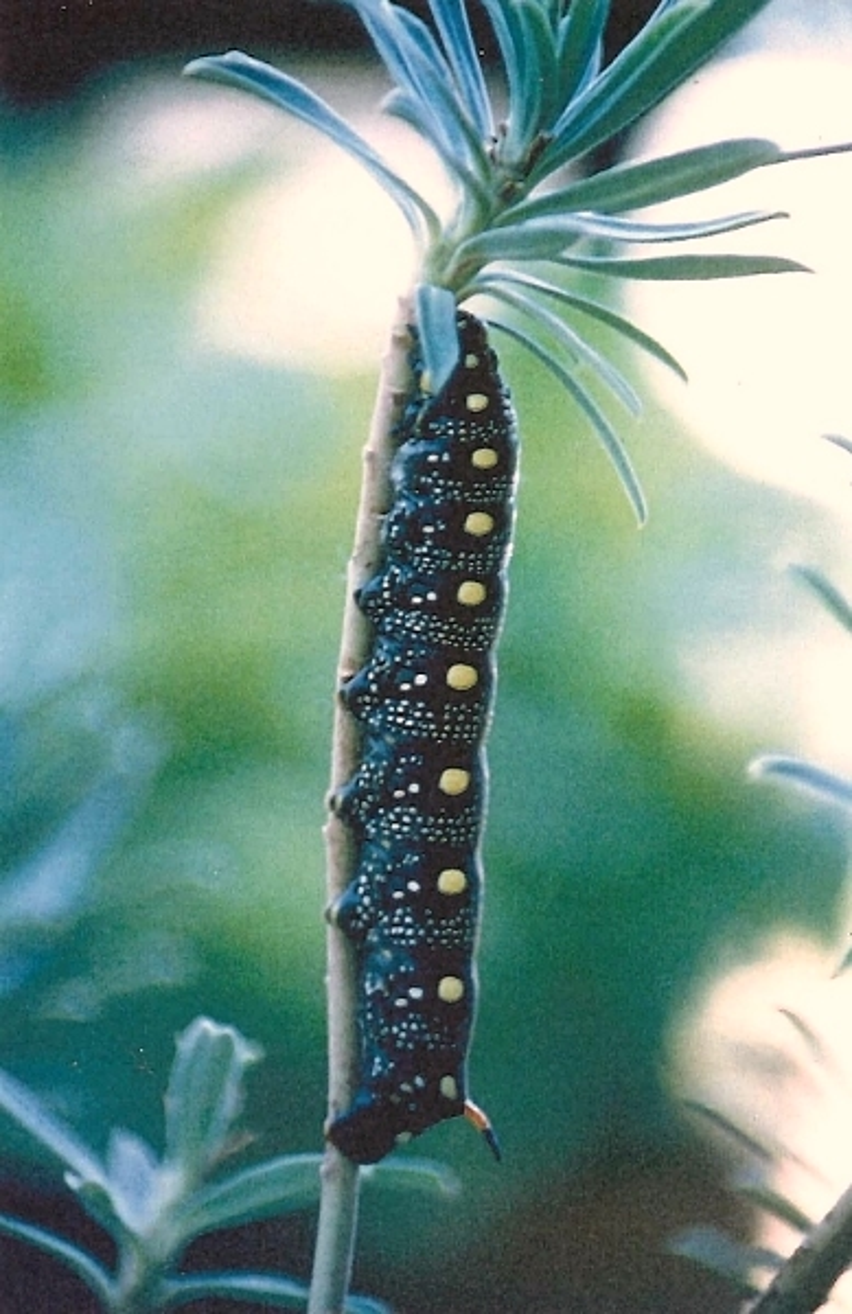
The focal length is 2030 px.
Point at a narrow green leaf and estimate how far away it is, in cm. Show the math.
Location: (651, 180)
Endpoints: (500, 220), (780, 150)
Size in the image = √((780 − 500)² + (220 − 150)²) = 289 px
Physical size ≈ 2.5 cm
Depth = focal length × physical size ÷ size in the image = 2030 × 2.5 ÷ 289 = 17.6 cm
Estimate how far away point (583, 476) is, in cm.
20.0
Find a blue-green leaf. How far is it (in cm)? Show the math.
Location: (590, 228)
Endpoints: (458, 250), (783, 215)
Size in the image = √((783 − 458)² + (250 − 215)²) = 327 px
Physical size ≈ 2.9 cm
Depth = focal length × physical size ÷ size in the image = 2030 × 2.9 ÷ 327 = 18.0 cm
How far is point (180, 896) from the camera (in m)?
0.202
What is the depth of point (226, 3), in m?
0.198
